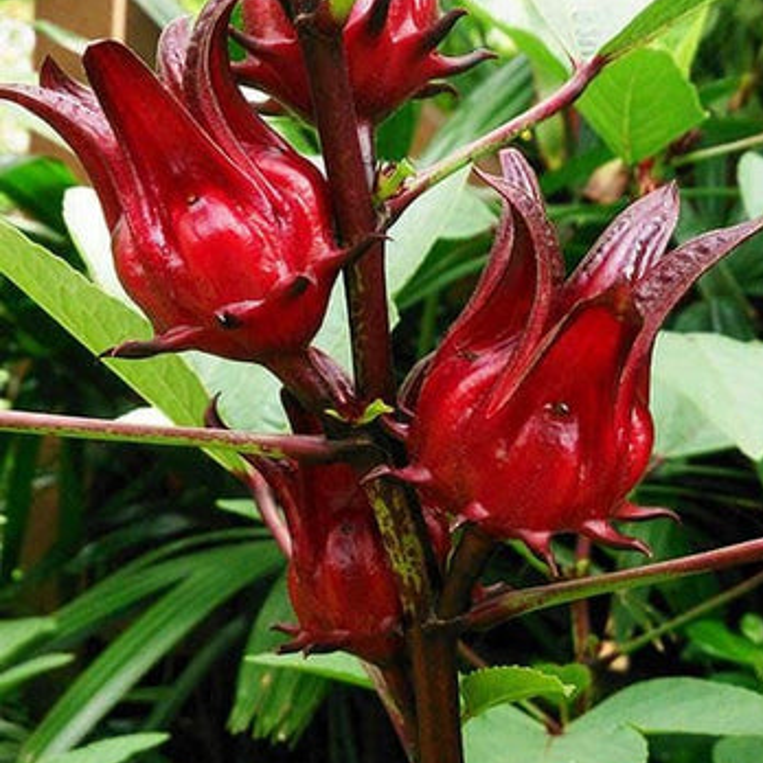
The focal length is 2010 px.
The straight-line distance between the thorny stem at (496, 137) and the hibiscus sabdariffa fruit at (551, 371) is 3.6 cm.
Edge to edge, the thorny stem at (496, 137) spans 0.3 cm.
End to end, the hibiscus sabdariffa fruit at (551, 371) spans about 5.3 cm.
